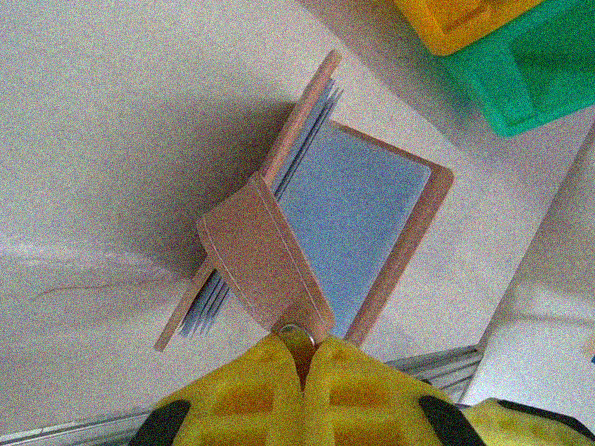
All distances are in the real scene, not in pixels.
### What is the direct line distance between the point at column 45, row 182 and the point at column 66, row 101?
I get 2.8 cm.

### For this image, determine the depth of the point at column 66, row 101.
About 11.7 cm.

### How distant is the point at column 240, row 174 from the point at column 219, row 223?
8.4 cm

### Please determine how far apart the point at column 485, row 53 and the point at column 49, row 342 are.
23.9 cm or so.

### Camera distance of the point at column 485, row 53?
Estimated at 18.4 cm.

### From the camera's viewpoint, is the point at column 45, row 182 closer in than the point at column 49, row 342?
Yes.

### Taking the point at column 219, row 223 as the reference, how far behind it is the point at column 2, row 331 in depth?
Around 4.1 cm, I think.

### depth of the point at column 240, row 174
Roughly 17.0 cm.

